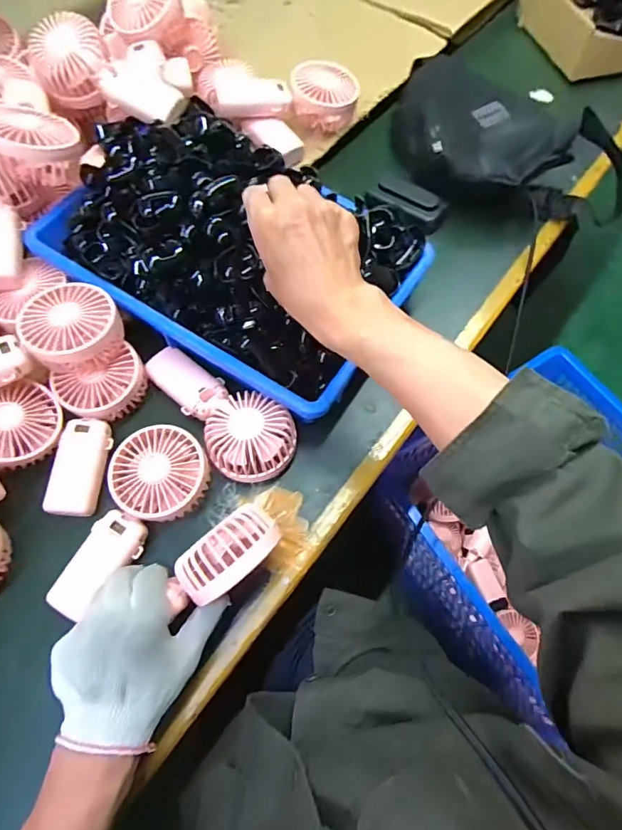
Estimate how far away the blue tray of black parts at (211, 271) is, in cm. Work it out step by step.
Edges: (112, 124), (401, 303)
Real span ≈ 35.3 cm
Span in the image = √((401 - 112)² + (303 - 124)²) = 340 px
Focal length ≈ 450 px
Distance = focal length × real span / span in the image = 450 × 35.3 / 340 = 46.7 cm
